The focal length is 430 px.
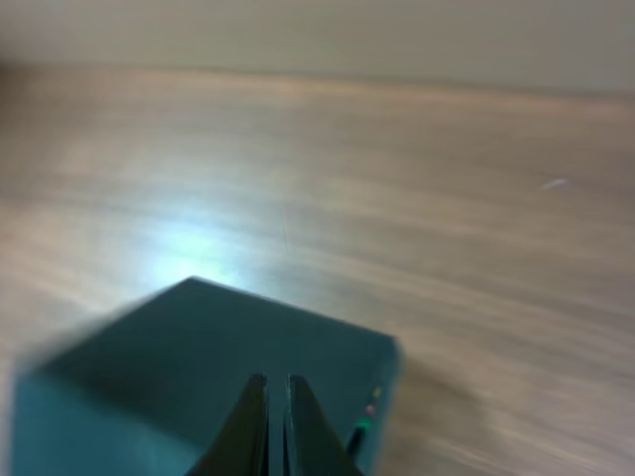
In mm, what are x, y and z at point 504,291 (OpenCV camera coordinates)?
(176, 51, 424)

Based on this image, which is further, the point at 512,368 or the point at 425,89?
the point at 425,89

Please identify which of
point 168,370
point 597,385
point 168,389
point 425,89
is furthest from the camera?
point 425,89

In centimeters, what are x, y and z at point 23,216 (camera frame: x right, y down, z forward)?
(-45.2, -3.3, 61.6)

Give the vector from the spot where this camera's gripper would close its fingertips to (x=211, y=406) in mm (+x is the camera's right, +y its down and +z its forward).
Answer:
(-53, 64, 150)

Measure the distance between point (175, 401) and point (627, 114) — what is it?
19.79 inches

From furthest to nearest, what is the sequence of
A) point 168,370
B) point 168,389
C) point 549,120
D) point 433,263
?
point 549,120 > point 433,263 > point 168,370 > point 168,389

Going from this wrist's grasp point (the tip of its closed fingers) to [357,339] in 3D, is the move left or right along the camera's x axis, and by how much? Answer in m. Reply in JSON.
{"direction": "right", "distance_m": 0.041}

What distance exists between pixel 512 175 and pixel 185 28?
0.446 meters

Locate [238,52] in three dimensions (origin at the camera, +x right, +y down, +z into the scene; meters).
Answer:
(-0.108, -0.253, 0.575)

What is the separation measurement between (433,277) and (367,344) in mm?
130

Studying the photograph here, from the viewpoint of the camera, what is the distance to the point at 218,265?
1.655ft

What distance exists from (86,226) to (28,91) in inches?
14.03

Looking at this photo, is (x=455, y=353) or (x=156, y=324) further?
(x=455, y=353)

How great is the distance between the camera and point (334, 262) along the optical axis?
0.474m

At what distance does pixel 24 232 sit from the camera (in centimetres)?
60.2

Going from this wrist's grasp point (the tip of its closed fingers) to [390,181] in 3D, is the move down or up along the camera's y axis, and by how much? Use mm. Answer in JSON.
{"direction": "up", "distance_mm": 98}

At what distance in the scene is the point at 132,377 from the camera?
10.16 inches

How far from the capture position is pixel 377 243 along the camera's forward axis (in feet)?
1.544

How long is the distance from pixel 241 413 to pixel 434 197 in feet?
1.423

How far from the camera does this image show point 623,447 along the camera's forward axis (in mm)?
361

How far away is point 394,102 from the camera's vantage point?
53.3cm

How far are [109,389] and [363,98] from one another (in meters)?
0.441

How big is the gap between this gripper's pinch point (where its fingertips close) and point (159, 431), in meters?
0.157

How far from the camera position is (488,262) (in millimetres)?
437

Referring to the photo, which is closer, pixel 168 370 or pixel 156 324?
pixel 168 370

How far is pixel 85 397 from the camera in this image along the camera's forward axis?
0.233 metres
